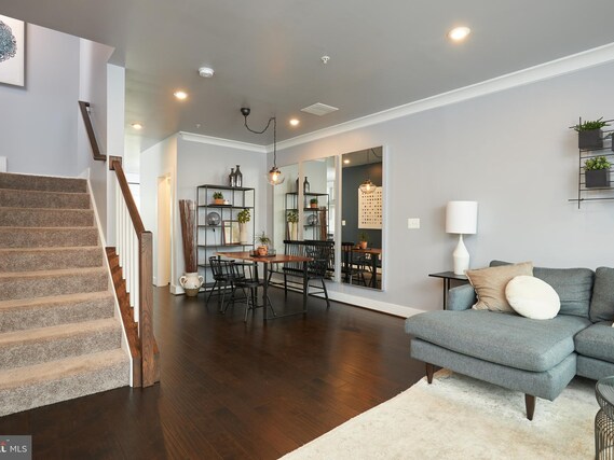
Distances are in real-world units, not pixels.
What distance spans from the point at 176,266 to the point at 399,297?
12.1ft

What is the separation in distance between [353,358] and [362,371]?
0.28m

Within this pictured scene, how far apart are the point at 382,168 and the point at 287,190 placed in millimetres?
2166

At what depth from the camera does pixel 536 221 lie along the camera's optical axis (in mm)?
3417

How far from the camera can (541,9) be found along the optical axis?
8.00ft

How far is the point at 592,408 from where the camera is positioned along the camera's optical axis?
7.52 ft

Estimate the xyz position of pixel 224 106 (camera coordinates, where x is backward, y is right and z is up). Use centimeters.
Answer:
(-448, -106, 161)

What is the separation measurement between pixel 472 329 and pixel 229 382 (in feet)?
5.92

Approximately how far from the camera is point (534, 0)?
7.68 feet

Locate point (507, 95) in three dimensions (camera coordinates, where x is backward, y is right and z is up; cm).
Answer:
(-362, 207, 139)

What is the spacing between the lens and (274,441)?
1.93 metres

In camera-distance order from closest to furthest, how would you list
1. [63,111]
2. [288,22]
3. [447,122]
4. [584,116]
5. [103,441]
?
1. [103,441]
2. [288,22]
3. [584,116]
4. [447,122]
5. [63,111]

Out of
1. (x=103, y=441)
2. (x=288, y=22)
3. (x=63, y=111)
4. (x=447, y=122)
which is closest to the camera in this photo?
(x=103, y=441)

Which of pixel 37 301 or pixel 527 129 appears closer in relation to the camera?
pixel 37 301

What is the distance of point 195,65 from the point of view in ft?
10.9

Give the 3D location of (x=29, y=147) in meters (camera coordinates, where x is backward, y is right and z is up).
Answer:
(-4.92, -3.97, 1.19)

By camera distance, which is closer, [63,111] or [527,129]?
[527,129]

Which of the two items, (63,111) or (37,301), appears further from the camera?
(63,111)

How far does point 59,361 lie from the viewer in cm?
252

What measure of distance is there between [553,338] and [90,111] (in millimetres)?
4971

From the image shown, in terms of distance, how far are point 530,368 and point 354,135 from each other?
12.7 feet

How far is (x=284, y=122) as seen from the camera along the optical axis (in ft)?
17.0

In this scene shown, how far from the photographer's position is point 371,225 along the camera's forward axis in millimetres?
4881
